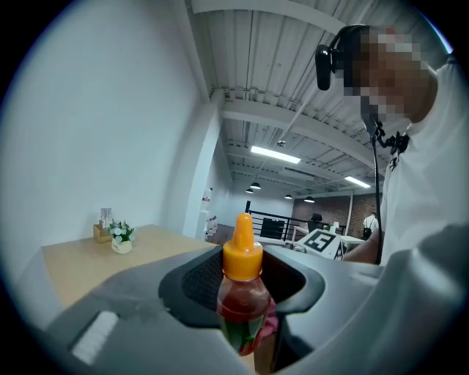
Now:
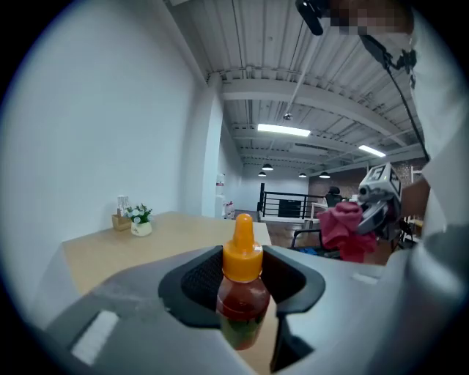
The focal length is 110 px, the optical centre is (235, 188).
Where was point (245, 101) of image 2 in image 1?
[243, 122]
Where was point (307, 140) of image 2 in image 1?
[296, 166]
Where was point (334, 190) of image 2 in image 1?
[317, 217]
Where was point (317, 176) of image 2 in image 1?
[302, 199]
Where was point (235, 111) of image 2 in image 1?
[232, 129]
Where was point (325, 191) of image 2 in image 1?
[308, 215]
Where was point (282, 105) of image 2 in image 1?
[278, 131]
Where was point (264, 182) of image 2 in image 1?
[251, 200]
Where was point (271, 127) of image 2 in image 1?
[264, 150]
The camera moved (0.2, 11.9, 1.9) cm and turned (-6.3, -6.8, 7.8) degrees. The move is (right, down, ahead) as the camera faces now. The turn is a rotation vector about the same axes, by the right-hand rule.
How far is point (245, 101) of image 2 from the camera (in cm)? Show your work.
Match in image 1: (243, 122)
Lens distortion: too large to triangulate
Depth by eye ≈ 204.4 cm
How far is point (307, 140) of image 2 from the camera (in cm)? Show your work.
Match in image 1: (296, 166)
Lens distortion: too large to triangulate
Depth by eye ≈ 293.0 cm
